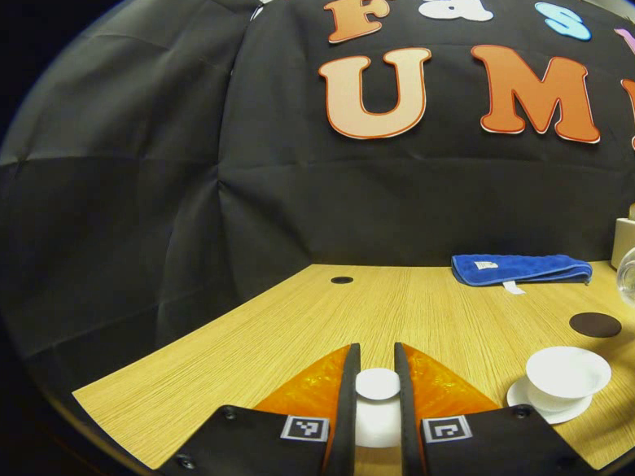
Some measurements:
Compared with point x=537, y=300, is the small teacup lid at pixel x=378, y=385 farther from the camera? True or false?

False

